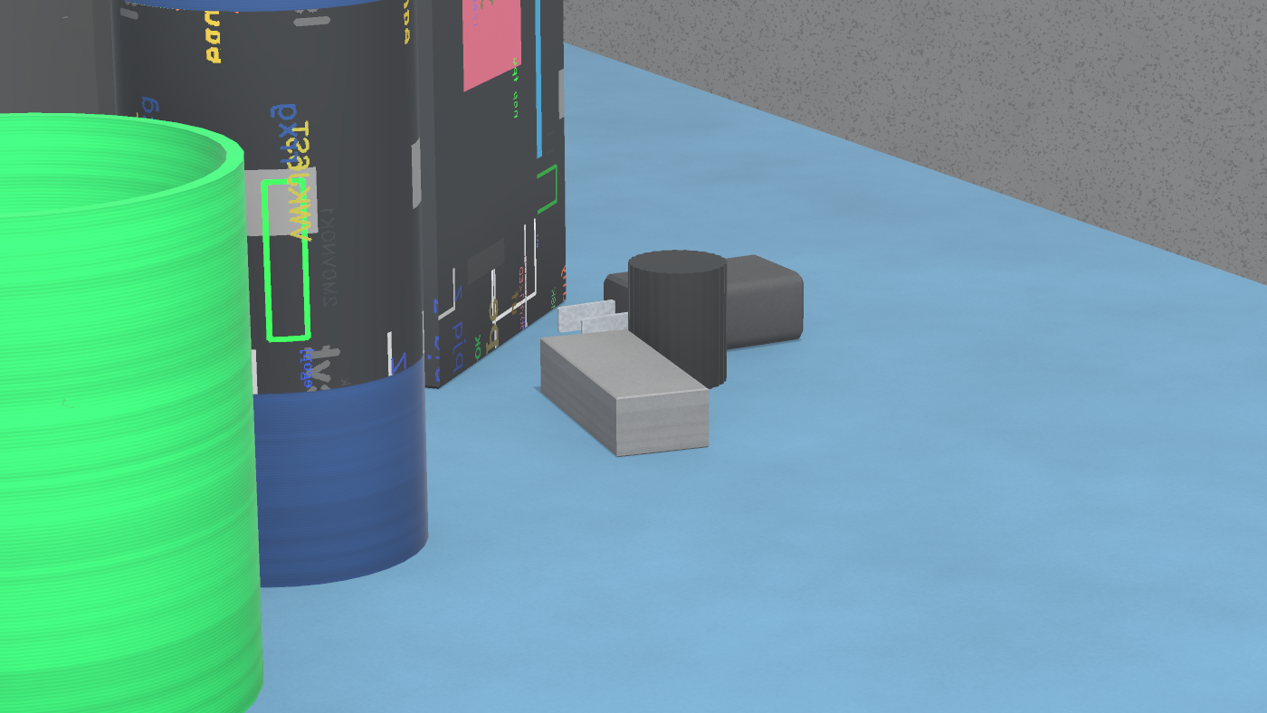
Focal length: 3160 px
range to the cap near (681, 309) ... 29.6 in
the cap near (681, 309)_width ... 0.9 in
